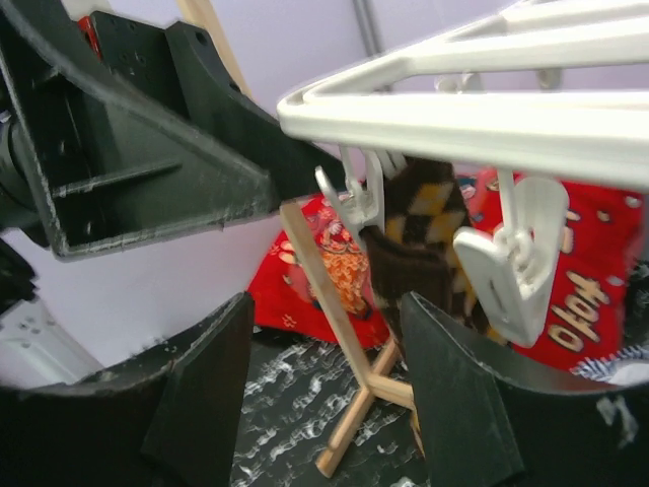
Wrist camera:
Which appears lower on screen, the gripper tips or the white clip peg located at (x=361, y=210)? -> the gripper tips
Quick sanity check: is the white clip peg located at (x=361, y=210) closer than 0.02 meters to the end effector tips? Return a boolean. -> false
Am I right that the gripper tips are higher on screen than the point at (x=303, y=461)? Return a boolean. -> true
